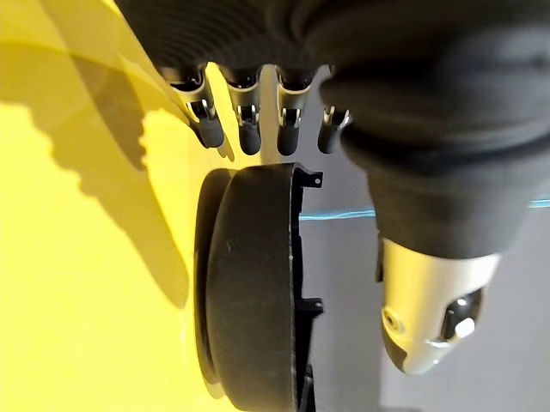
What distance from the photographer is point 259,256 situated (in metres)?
0.09

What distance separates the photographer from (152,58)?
0.07m

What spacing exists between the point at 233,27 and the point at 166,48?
0.063ft

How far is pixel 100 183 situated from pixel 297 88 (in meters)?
0.09

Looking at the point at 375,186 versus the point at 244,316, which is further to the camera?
the point at 244,316

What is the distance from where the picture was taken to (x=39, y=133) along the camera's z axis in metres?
0.05

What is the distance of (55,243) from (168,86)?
0.06 meters

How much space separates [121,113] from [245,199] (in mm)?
55

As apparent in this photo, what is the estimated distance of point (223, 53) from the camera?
0.203 ft

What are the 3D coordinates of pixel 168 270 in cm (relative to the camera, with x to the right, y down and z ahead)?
(-3.3, 1.7, 7.4)

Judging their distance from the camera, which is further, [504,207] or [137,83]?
[137,83]

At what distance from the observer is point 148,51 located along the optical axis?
0.06 metres

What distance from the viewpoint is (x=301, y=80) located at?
107mm

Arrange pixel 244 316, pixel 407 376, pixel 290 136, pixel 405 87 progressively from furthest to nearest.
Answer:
pixel 407 376 > pixel 290 136 > pixel 244 316 > pixel 405 87

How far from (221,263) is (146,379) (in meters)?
0.04

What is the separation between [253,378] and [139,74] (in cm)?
12.1

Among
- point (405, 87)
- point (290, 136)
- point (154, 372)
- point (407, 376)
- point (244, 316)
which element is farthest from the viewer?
point (407, 376)

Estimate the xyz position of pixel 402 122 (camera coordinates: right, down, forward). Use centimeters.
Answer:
(2.1, -1.6, 4.5)

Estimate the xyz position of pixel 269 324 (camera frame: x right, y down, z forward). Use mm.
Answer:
(-5, 41, 94)

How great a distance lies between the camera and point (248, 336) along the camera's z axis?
0.09 meters

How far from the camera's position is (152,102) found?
97 millimetres

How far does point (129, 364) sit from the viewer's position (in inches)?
2.39

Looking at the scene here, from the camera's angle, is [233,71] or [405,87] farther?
[233,71]
